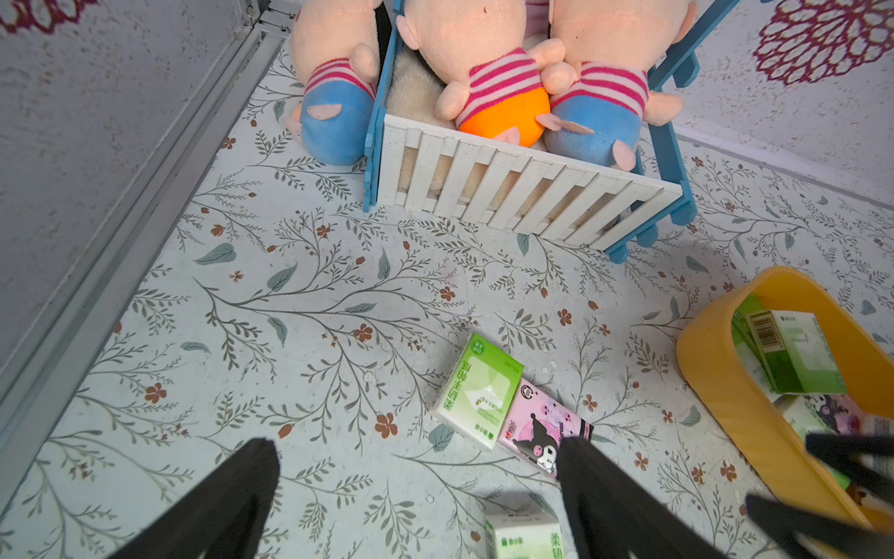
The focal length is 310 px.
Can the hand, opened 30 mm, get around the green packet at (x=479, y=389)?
Nope.
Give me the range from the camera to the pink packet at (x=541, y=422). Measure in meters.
0.256 m.
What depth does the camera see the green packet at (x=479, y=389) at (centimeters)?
25.7 cm.
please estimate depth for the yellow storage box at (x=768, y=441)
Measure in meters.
0.265 m.
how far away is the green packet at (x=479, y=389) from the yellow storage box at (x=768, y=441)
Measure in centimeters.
25.0 cm.
